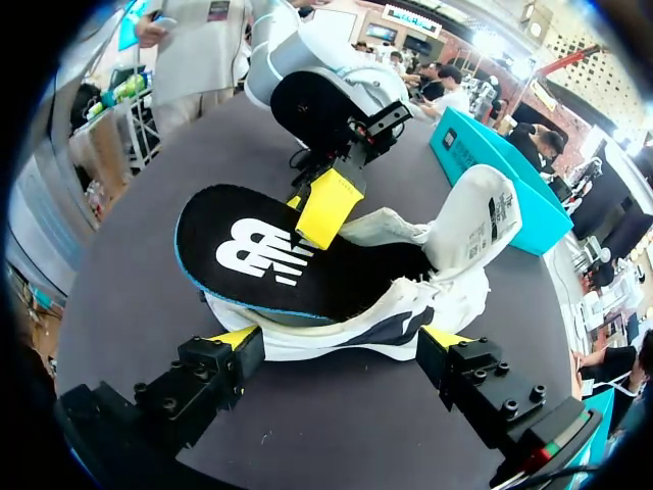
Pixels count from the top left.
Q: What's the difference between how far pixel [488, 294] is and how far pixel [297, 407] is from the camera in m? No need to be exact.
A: Along the optical axis, pixel [488, 294] is offset behind pixel [297, 407] by 0.12 m.
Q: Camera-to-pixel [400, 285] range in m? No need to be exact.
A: In this image, the depth of pixel [400, 285] is roughly 0.11 m.
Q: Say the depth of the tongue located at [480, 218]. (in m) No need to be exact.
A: By my estimate, the tongue located at [480, 218] is 0.12 m from the camera.
